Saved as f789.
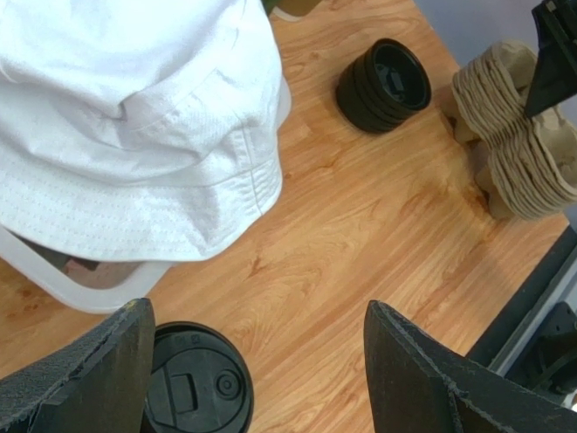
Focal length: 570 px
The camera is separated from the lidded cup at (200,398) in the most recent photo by 32.0cm.
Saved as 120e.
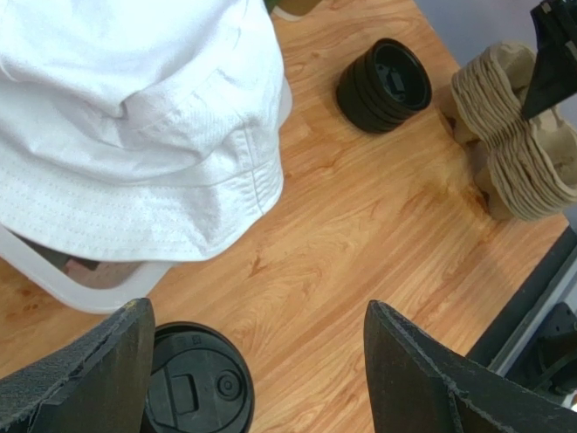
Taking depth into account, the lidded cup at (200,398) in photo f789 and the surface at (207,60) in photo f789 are 18.7cm apart.
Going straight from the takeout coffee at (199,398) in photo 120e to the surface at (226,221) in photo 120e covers 10.8cm.
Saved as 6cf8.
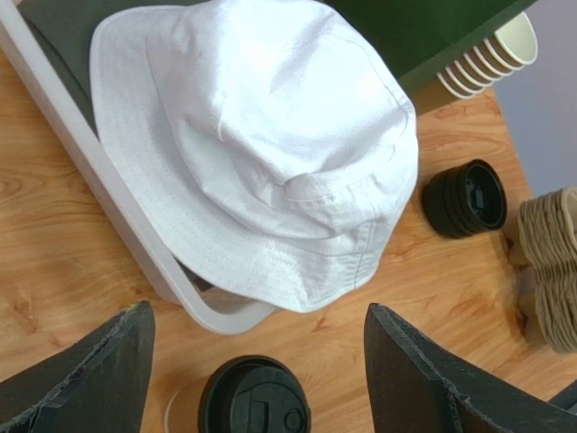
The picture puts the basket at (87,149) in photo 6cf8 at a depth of 36.1cm.
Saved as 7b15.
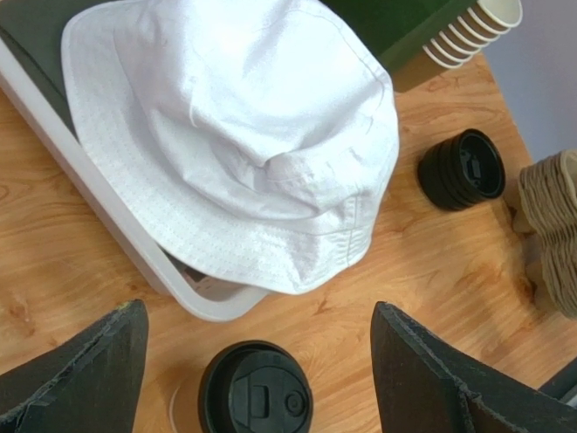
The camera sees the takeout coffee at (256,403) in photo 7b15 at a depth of 37.7cm.
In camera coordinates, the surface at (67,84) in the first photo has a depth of 27.0cm.
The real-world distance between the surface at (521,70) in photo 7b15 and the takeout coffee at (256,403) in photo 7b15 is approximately 78.8cm.
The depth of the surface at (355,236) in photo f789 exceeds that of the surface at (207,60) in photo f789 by 29.9cm.
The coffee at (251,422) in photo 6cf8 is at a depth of 37.4cm.
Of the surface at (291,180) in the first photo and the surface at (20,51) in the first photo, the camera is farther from the surface at (291,180) in the first photo.
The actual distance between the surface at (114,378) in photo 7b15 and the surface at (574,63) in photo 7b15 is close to 94.7cm.
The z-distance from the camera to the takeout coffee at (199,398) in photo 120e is 31.8cm.
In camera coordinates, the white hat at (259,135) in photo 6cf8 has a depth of 34.9cm.
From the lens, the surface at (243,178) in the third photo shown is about 38.5cm away.
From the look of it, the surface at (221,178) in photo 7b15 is 38.7cm from the camera.
